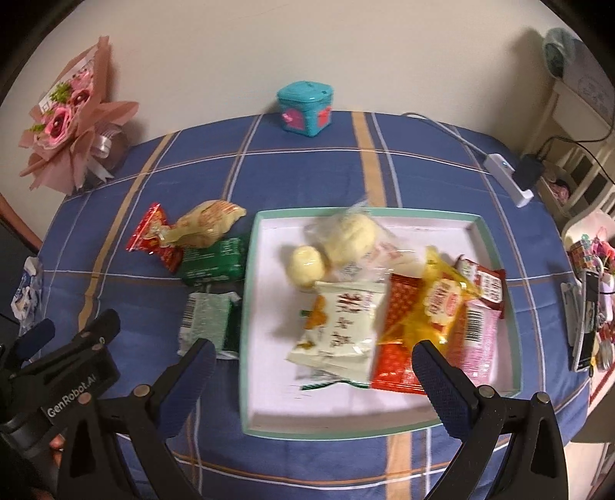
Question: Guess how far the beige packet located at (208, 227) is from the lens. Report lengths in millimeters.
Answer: Roughly 217 millimeters.

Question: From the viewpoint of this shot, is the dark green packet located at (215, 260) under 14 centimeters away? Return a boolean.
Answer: false

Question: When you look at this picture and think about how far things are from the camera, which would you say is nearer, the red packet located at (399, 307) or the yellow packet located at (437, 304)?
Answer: That would be the yellow packet.

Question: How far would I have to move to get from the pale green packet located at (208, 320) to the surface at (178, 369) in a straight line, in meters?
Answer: It comes to 0.144 meters.

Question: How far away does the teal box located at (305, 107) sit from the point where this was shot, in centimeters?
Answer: The depth is 31.1 centimeters.

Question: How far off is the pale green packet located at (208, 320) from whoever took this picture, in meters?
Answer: I'd estimate 0.210 meters.

